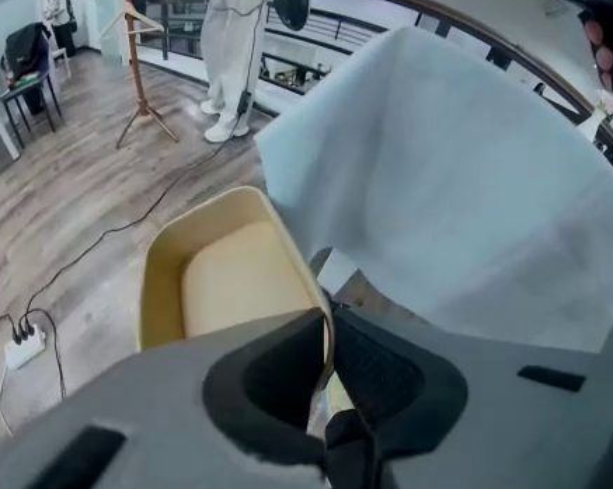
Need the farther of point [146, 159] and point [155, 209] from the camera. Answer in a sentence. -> Between point [146, 159] and point [155, 209], the one lying at greater depth is point [146, 159].
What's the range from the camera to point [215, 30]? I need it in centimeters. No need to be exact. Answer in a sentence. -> From where the picture was taken, point [215, 30] is about 68 cm away.
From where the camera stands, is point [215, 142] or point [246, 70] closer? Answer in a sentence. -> Checking point [215, 142] against point [246, 70], the one with less depth is point [246, 70].
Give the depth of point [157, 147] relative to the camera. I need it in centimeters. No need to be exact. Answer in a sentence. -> The depth at point [157, 147] is 97 cm.
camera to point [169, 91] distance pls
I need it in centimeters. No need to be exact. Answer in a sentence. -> From the viewpoint of this photo, point [169, 91] is 130 cm away.
